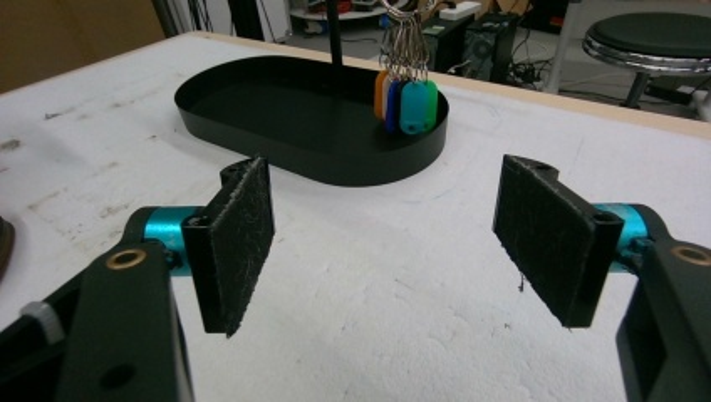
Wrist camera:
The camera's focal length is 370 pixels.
**what depth is the point at (103, 62) at
In millimeters, please. No need to be exact. Number only.**
575

**How far from the camera would you say the point at (622, 225) is, in millimeters? No need to be exact. Number only.**
73

**Depth to the point at (686, 190), please. In millimeters, please. No need to be exact. Number only.**
259

**How much farther from the viewer is the point at (52, 252) than the point at (190, 240), in millimeters? No need to be exact. Number only.**
184

**Please tell me the depth of the point at (111, 226) as seen from the camera. In millimeters, please. No need to be exact. Number only.**
273

